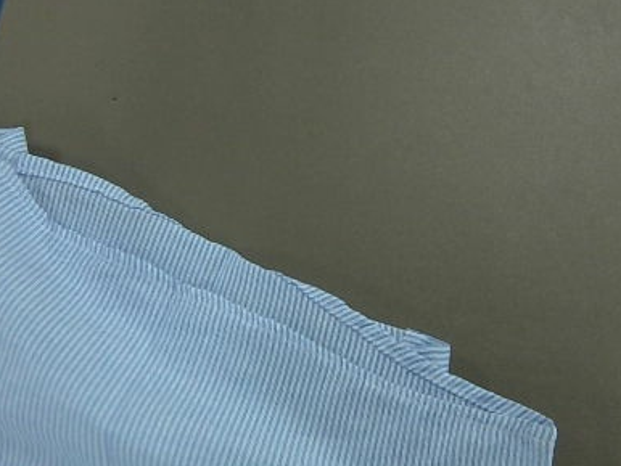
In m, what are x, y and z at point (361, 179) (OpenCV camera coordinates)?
(0.023, -0.024, 0.335)

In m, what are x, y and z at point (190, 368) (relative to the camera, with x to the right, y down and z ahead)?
(-0.049, 0.056, 0.321)

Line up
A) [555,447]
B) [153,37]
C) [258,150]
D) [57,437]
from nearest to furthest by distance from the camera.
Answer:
[555,447], [57,437], [258,150], [153,37]

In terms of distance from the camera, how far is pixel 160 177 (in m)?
0.350

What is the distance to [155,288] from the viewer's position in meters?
0.333

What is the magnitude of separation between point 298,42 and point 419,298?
5.40 inches

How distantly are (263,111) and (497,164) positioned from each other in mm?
112

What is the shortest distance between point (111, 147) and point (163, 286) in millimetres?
75

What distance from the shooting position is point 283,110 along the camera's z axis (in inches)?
13.76

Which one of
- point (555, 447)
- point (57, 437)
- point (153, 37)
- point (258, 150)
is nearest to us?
point (555, 447)

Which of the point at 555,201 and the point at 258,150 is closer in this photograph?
the point at 555,201

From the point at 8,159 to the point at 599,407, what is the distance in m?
0.281

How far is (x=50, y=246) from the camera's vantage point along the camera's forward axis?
34.3cm

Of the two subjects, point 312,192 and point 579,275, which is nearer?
point 579,275

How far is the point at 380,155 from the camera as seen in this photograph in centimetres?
33.7

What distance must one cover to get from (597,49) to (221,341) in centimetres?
21.7

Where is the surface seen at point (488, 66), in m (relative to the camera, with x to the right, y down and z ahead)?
(0.084, -0.078, 0.340)

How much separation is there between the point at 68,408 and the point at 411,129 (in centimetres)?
18.8

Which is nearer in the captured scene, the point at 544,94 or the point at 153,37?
the point at 544,94

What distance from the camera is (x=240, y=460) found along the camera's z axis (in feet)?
1.006

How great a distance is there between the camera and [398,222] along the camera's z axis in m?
0.328

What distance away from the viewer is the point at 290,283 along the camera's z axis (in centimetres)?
32.3

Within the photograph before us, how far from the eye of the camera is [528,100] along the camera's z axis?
1.095 ft
